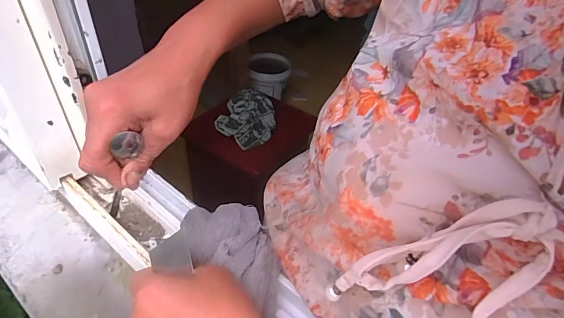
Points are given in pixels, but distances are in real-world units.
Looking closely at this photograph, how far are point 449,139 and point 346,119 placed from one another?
0.066 metres

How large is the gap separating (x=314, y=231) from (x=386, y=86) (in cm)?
10.5

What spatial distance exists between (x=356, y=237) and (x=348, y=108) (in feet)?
0.276

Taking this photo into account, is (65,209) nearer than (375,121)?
No

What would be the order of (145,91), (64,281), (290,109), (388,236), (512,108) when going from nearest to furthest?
1. (512,108)
2. (388,236)
3. (145,91)
4. (64,281)
5. (290,109)

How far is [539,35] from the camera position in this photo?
0.170 m

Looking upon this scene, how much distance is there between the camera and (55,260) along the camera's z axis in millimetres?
381

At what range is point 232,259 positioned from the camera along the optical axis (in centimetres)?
30.9

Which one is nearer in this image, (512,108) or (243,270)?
(512,108)

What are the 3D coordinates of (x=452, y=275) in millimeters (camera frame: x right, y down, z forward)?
(84, 58, 185)

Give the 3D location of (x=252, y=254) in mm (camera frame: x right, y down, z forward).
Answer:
(-25, 81, 320)

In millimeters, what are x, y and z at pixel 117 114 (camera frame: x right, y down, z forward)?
(-119, -32, 270)

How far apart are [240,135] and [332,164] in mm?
979

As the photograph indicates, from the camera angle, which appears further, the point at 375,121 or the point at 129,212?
the point at 129,212

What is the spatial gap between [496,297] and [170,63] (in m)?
0.270

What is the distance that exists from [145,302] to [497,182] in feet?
0.730

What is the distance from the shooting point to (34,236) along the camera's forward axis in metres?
0.402

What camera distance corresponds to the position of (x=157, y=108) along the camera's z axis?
284mm

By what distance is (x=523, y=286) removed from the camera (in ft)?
0.522

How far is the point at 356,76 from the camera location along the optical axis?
246 millimetres

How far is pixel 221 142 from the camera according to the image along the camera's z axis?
1.191 metres

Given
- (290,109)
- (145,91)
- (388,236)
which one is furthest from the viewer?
(290,109)

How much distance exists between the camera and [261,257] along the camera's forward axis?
32.2 cm
